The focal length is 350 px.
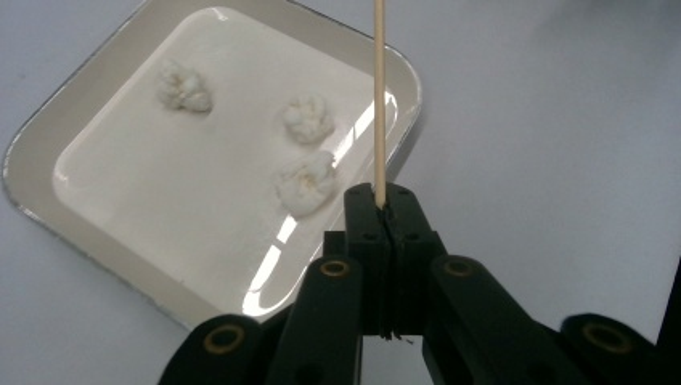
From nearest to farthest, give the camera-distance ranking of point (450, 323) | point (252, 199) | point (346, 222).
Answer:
1. point (450, 323)
2. point (346, 222)
3. point (252, 199)

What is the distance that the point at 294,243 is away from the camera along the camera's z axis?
156mm

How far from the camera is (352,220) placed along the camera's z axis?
87 millimetres

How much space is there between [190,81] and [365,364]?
151 mm

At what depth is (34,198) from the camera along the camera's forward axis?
0.15 metres

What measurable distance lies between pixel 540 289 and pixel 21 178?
233 mm

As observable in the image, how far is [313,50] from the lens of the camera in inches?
7.34

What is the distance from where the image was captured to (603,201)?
162mm

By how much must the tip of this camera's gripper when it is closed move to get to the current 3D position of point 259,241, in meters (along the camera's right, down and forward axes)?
(-0.046, 0.014, 0.043)

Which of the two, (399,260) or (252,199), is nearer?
(399,260)

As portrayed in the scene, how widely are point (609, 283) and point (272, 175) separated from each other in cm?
15.7

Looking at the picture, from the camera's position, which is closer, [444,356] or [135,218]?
[444,356]

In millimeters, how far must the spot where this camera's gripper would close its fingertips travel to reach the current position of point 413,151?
69

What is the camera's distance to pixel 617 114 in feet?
0.57

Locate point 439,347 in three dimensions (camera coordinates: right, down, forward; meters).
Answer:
(0.020, 0.031, 0.070)

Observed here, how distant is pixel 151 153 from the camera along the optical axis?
0.557 ft

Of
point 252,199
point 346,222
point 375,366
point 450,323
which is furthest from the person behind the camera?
point 252,199

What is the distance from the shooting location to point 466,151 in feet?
0.56

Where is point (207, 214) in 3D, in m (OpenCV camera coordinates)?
(-0.061, 0.010, 0.160)

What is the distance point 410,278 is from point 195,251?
4.44 inches

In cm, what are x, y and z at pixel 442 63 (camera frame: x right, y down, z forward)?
(5.4, -6.9, 18.6)

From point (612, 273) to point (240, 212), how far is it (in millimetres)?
168

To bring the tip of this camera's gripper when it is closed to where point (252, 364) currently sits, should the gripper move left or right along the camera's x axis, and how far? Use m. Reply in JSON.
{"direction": "left", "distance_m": 0.023}

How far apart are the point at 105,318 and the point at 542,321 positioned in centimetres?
18.6

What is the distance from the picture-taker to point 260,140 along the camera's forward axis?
0.17 m

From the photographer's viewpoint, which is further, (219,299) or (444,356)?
(219,299)

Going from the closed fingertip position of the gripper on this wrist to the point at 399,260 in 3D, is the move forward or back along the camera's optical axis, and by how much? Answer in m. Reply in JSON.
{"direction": "back", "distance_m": 0.036}
